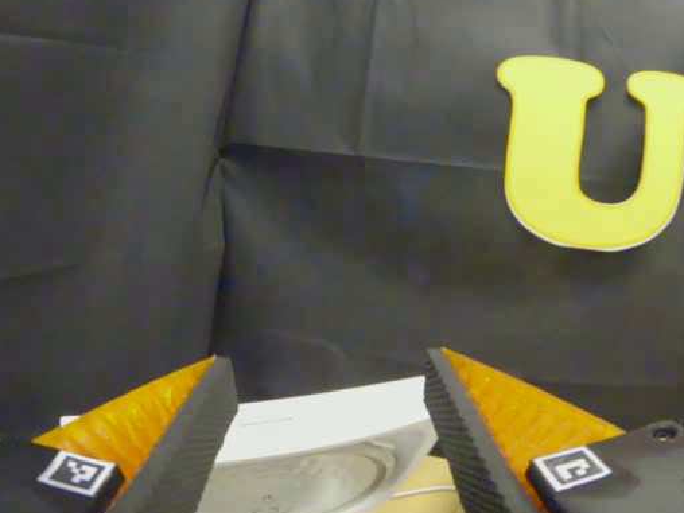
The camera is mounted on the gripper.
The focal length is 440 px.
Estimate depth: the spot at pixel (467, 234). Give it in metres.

That's 0.679 metres.

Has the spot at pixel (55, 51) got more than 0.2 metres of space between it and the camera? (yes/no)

yes

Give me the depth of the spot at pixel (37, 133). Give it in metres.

0.498 metres or so.

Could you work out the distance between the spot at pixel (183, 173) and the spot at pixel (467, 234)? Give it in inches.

Straight line: 20.1 inches.

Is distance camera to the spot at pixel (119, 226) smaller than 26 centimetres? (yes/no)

no

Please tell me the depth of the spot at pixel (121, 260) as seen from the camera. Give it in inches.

Somewhere near 26.5 inches.

